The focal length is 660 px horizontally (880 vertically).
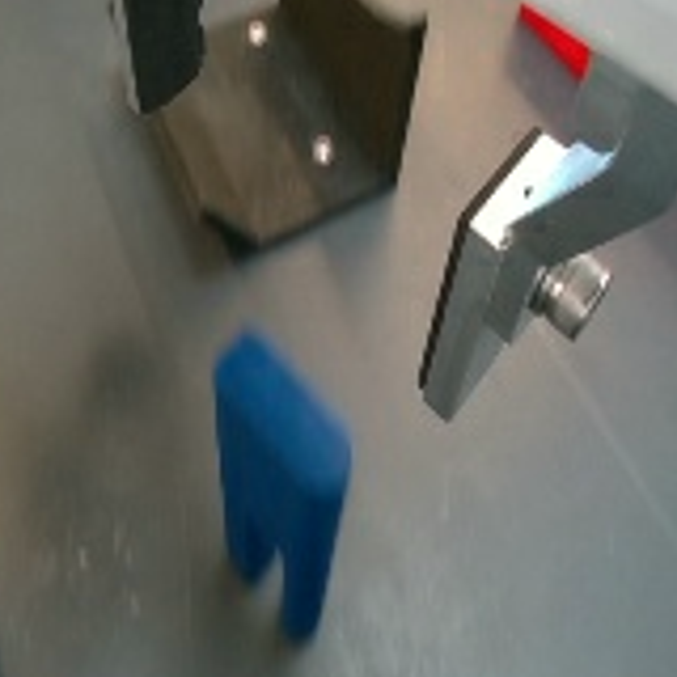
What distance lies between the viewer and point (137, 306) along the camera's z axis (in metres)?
0.29

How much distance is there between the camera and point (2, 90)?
0.34m

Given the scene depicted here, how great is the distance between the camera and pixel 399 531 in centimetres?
25.8

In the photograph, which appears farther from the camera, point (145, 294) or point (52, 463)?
point (145, 294)

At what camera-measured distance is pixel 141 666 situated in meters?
0.23

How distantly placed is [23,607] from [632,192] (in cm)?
22.3

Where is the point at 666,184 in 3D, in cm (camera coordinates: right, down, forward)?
(4.2, -1.5, 9.0)

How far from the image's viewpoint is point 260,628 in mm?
236

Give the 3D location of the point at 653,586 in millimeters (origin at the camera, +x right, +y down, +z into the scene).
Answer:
(117, 70, 261)

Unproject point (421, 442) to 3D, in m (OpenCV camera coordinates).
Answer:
(0.033, 0.032, 0.276)

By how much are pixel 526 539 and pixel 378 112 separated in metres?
0.16

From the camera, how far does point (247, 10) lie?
0.39m

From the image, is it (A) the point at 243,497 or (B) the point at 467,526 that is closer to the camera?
(A) the point at 243,497

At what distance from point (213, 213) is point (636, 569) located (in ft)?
0.64

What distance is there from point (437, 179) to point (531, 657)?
6.94 inches

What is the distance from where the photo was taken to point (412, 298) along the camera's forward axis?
0.31 metres

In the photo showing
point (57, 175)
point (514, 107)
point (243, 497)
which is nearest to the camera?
point (243, 497)

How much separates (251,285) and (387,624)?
12.6 centimetres

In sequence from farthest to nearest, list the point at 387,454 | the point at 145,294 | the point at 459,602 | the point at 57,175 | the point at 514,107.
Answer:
the point at 514,107 → the point at 57,175 → the point at 145,294 → the point at 387,454 → the point at 459,602

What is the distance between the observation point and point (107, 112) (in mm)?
340

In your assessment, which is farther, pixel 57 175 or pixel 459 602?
pixel 57 175

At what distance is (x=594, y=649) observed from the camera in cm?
24.8

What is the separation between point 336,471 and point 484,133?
0.24 meters
